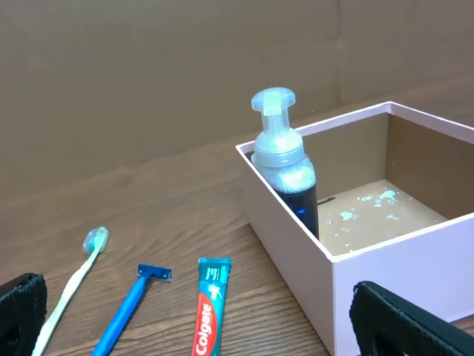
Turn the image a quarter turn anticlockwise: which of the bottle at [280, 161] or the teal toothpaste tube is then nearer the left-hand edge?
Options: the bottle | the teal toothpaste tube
the bottle

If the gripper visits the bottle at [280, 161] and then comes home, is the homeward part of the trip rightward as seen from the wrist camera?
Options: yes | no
no

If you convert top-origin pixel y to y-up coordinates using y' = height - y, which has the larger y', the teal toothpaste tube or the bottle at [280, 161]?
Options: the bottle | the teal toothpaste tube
the bottle

